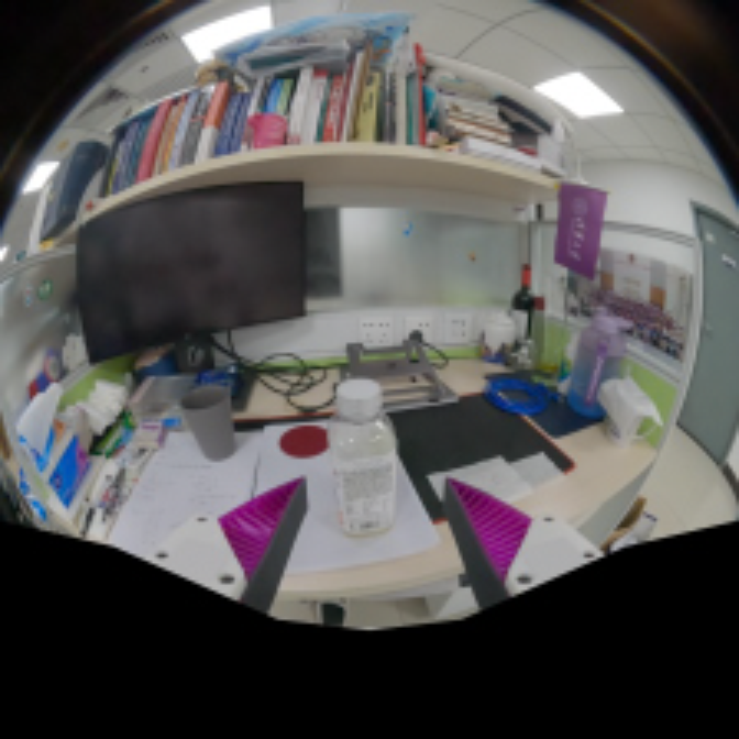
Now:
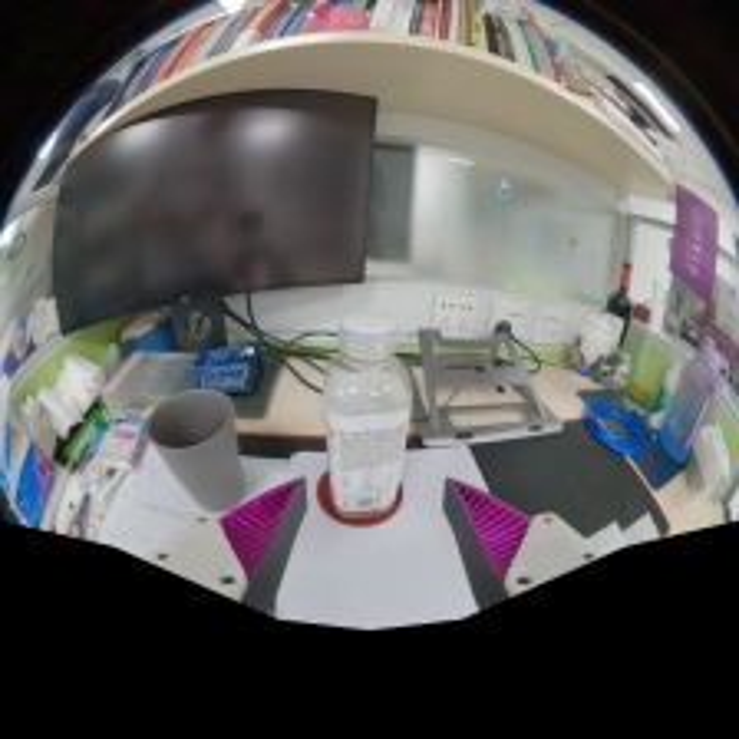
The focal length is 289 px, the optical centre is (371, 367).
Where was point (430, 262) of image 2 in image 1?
[355, 294]
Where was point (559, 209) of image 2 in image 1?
[457, 234]
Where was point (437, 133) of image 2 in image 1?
[350, 195]
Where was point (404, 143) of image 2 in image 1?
[326, 208]
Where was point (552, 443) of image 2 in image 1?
[448, 410]
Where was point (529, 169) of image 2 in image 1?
[427, 207]
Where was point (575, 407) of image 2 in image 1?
[478, 385]
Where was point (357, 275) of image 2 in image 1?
[300, 311]
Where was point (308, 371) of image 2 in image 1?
[274, 382]
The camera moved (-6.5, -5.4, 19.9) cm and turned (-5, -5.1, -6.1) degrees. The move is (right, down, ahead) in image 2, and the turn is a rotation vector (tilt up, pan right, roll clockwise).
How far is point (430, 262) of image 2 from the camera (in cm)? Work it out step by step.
Match in image 1: (355, 294)
Lens distortion: too large to triangulate
Estimated depth: about 48.9 cm
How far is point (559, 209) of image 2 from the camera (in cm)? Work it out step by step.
Match in image 1: (457, 234)
Lens distortion: too large to triangulate
Estimated depth: about 43.5 cm
